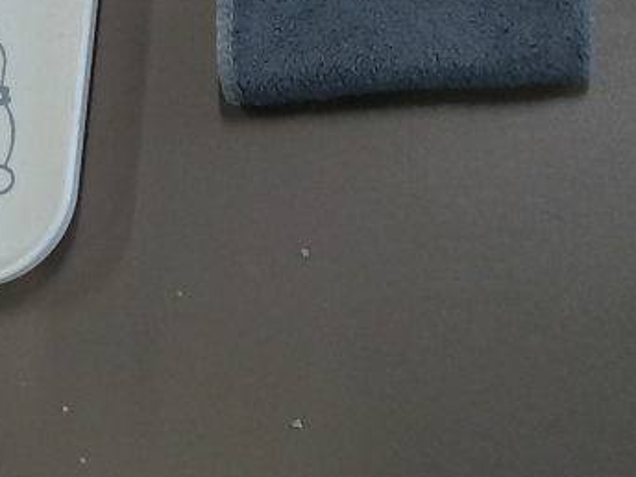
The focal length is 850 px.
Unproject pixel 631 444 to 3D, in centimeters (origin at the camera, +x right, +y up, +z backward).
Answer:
(9.2, -6.1, -25.4)

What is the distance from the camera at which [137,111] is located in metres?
0.311

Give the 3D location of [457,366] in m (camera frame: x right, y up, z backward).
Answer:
(0.043, -0.040, -0.268)

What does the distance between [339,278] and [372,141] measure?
0.159 ft

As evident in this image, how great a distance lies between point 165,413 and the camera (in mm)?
281

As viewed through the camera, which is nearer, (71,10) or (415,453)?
(415,453)

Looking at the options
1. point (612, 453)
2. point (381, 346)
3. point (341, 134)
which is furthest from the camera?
point (341, 134)

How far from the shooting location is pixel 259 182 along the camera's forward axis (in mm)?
296

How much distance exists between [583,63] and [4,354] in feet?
0.717

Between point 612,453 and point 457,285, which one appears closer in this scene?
point 612,453

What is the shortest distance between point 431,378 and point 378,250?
0.045 metres

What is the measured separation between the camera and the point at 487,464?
0.259m

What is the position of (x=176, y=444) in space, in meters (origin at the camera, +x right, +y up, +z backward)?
(-0.046, -0.068, -0.278)

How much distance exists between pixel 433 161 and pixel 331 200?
3.6 centimetres

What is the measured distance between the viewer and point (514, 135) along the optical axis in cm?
28.3

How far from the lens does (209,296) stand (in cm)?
28.9

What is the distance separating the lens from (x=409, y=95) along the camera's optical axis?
0.964ft

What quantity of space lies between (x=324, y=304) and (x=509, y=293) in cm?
5.9

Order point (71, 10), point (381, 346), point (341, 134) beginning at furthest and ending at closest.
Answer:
point (71, 10) → point (341, 134) → point (381, 346)

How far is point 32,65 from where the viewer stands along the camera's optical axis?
1.062ft

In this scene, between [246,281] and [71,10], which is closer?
[246,281]

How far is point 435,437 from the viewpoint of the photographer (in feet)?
0.867

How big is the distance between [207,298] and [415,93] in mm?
99
